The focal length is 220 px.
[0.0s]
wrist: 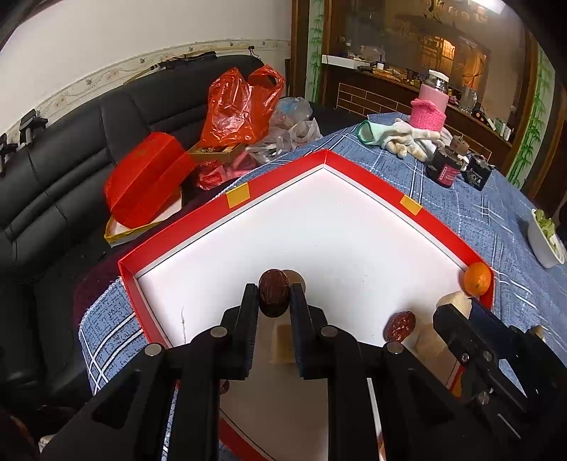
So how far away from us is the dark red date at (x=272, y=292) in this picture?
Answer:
113 millimeters from the camera.
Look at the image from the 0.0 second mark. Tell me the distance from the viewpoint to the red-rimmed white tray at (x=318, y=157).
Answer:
I'd estimate 255 millimeters.
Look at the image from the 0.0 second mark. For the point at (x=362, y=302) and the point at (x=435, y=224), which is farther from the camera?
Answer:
It would be the point at (x=435, y=224).
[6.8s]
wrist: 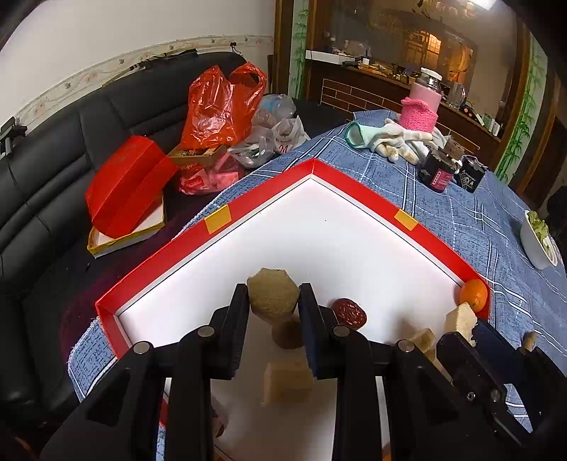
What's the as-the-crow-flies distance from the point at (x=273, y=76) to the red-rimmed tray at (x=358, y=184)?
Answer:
It's about 1534 millimeters.
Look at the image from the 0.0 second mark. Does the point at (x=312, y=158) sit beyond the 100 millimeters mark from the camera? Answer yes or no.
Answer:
Yes
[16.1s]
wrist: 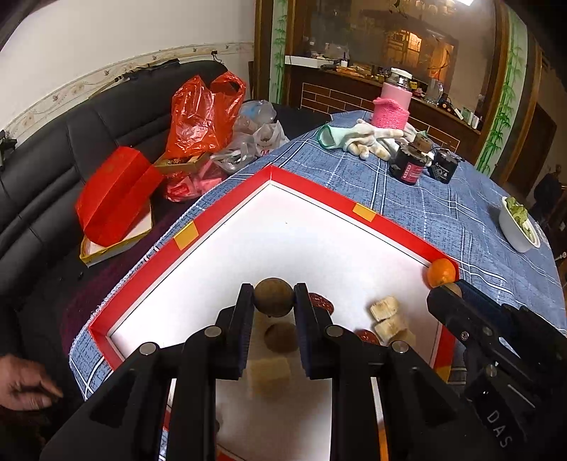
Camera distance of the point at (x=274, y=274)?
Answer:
Somewhere near 191 millimeters.
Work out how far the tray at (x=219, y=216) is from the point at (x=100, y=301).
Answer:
Around 152 millimeters.
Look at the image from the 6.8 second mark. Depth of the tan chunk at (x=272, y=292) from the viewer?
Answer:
Roughly 108 millimeters from the viewpoint.
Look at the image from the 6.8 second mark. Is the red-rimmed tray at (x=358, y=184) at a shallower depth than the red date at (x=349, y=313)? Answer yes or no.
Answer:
No
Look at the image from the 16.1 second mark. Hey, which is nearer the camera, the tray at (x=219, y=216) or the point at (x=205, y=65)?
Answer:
The tray at (x=219, y=216) is the nearer one.
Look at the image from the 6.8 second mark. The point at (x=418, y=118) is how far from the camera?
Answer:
317 millimeters from the camera.
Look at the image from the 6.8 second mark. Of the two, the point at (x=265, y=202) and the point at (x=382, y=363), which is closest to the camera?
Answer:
That's the point at (x=382, y=363).
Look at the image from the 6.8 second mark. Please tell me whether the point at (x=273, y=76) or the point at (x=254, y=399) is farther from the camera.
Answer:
The point at (x=273, y=76) lies farther out.
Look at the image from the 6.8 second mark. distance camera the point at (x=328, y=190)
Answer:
I'd estimate 243 millimeters.
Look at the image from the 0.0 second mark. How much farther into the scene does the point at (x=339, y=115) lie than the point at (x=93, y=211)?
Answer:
376 millimeters farther.
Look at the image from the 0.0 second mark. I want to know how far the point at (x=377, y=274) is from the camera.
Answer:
Roughly 171 millimeters from the viewpoint.
